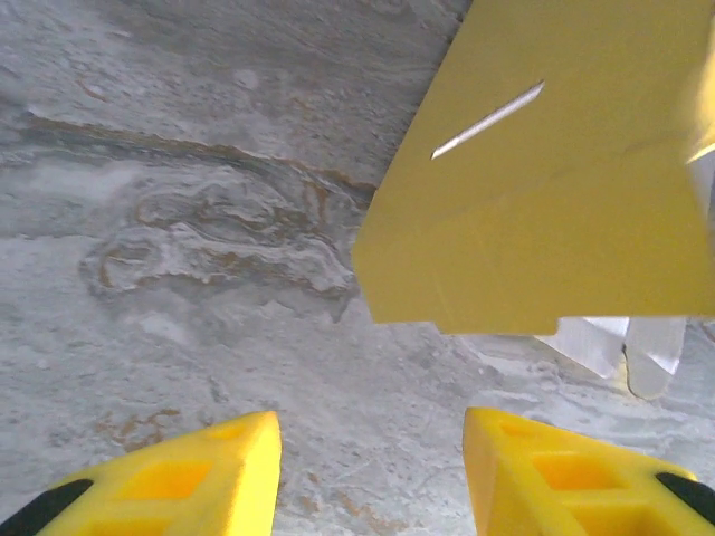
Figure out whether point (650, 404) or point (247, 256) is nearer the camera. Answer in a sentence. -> Looking at point (247, 256) and point (650, 404), what sits nearer the lens is point (247, 256).
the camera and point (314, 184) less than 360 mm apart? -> yes
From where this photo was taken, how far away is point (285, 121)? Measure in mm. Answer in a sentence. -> From where the picture was taken, point (285, 121) is about 200 mm away.
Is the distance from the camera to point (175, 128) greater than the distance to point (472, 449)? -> yes
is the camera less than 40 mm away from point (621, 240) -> no
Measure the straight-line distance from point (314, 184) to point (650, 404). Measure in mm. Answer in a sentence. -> Taking depth into account, point (314, 184) and point (650, 404) are 211 mm apart.
